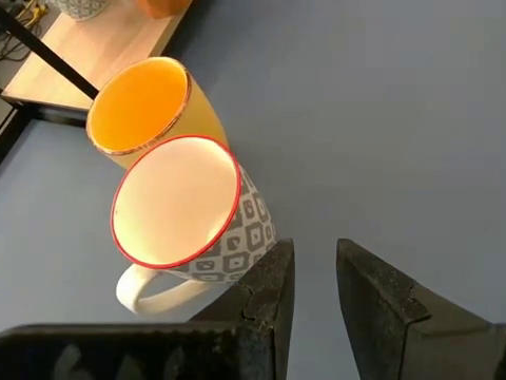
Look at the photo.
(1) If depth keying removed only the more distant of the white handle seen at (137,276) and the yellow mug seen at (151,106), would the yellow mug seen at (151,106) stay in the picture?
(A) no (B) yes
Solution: A
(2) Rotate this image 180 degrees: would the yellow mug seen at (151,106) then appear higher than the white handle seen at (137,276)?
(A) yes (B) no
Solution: B
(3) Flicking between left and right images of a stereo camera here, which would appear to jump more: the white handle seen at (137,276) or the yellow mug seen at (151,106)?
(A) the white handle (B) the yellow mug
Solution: A
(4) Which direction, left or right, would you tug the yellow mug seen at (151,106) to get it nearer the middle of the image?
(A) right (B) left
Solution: A
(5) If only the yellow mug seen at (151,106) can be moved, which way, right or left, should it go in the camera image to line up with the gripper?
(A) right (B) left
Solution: A
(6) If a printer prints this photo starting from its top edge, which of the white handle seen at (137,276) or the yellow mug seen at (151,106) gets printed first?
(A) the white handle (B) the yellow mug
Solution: B
